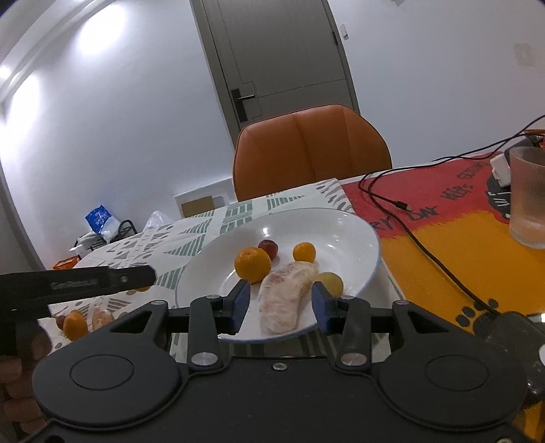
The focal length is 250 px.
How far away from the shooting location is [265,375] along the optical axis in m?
0.052

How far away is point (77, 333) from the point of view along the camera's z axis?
0.749 ft

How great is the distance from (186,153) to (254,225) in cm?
153.8

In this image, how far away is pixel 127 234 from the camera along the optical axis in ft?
5.854

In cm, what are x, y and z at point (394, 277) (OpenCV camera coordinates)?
(11.4, 5.2, 23.1)

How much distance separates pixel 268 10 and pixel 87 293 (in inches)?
73.57

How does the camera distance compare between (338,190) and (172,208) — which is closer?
(338,190)

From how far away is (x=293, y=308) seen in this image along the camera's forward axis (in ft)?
0.667

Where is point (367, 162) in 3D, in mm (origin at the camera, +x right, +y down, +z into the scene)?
(263, -190, 722)

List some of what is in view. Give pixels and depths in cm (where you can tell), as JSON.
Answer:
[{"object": "black cable", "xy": [435, 259]}, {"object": "red fruit", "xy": [267, 247]}, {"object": "yellow-green fruit", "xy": [332, 281], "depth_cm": 20.9}, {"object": "frosted glass", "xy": [527, 198]}]

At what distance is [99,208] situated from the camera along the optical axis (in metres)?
1.701

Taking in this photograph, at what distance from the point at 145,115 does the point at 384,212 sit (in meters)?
1.774

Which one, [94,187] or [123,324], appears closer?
[123,324]

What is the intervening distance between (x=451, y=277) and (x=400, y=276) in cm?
5.3

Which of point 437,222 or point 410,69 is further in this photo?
point 410,69

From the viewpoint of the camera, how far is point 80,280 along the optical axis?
0.356ft

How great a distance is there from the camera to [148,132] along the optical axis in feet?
5.122

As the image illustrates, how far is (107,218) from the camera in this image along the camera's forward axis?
1.717 m
